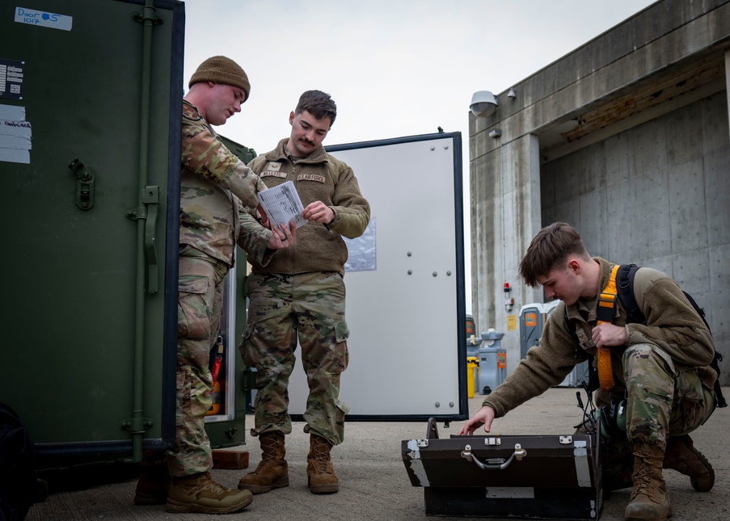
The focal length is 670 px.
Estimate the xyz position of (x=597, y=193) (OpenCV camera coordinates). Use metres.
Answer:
(5.73, -1.66, 16.56)

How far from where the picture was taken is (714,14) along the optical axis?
12123 mm

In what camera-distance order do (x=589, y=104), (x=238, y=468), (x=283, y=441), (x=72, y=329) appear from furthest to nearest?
(x=589, y=104)
(x=238, y=468)
(x=283, y=441)
(x=72, y=329)

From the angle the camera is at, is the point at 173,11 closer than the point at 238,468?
Yes

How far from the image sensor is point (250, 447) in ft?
14.9

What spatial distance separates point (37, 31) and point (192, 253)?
921mm

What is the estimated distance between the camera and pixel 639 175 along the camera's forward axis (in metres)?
15.4

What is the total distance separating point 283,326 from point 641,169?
1422 cm

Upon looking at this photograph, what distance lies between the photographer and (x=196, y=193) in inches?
105

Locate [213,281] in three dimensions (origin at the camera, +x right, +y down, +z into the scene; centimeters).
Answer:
(-59, 8, 263)

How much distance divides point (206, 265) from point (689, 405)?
1817 mm

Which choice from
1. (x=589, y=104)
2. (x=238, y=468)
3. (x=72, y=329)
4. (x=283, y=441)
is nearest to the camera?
(x=72, y=329)

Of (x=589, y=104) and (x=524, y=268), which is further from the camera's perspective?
(x=589, y=104)

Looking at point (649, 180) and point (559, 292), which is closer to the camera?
point (559, 292)

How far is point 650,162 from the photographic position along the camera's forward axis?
15153mm

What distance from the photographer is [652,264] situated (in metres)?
15.1

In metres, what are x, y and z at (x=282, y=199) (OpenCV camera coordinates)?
(-0.35, -0.25, 2.83)

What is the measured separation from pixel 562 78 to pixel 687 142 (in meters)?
3.15

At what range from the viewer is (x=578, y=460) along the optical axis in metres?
1.97

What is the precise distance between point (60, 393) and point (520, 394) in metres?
1.61

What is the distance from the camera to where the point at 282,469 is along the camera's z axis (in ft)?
9.79

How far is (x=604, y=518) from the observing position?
2.17 meters

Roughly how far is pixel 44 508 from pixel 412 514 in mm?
1427
